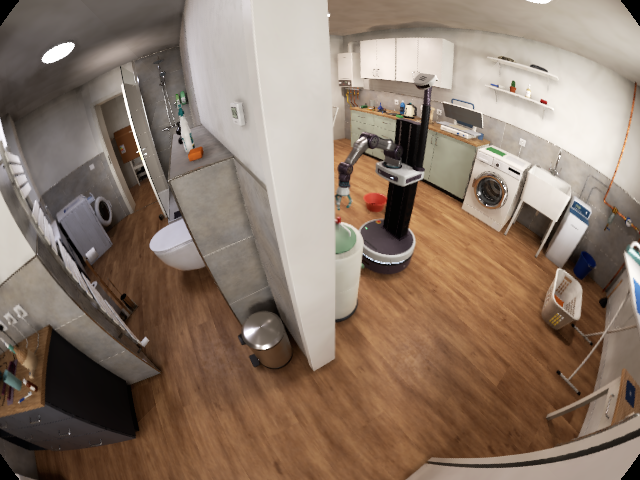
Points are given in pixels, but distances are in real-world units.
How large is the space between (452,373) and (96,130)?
5061 millimetres

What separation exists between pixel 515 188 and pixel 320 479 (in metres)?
3.03

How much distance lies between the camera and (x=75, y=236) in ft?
5.99

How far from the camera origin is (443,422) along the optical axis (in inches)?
37.78

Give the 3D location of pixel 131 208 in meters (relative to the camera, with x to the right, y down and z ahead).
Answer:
(-3.261, -0.545, 3.058)

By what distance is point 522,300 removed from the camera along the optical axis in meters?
1.52

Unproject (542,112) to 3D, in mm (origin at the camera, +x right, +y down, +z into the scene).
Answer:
(2608, -1495, 1507)

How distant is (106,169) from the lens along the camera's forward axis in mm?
2459

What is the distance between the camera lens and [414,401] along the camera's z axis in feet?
3.63

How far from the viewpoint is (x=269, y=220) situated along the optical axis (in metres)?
0.71

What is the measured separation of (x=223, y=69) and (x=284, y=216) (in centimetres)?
56.5

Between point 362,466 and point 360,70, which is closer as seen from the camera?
point 362,466

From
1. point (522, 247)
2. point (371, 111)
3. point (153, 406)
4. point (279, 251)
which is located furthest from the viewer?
point (371, 111)

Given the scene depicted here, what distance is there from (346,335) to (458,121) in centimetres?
298.9

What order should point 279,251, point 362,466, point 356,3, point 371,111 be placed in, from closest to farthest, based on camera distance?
point 279,251, point 362,466, point 356,3, point 371,111

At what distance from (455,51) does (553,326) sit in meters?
3.48

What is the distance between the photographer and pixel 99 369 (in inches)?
33.39

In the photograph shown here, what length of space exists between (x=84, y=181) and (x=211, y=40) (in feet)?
11.61

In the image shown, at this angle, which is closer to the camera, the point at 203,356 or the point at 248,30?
the point at 248,30

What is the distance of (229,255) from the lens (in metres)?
1.11

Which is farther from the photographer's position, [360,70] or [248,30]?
[360,70]

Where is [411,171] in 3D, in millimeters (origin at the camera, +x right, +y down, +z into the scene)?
(604, -452, 1404)

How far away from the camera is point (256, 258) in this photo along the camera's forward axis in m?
1.22
